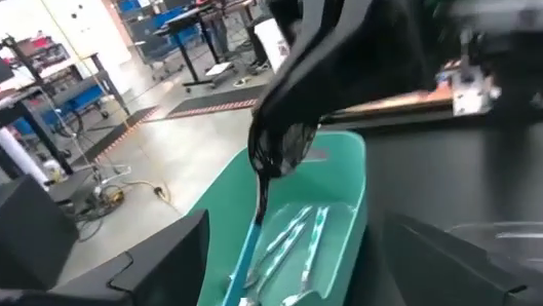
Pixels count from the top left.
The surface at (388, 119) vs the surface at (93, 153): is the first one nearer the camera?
yes
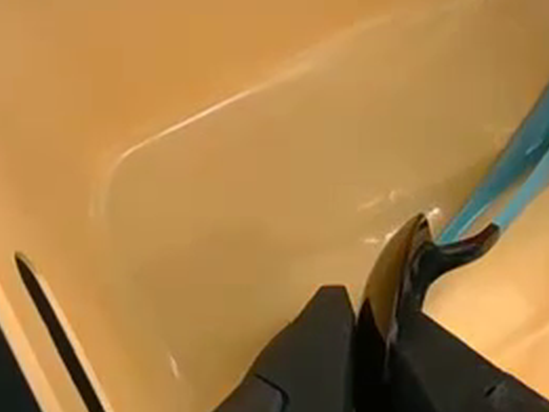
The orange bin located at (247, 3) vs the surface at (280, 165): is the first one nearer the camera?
yes
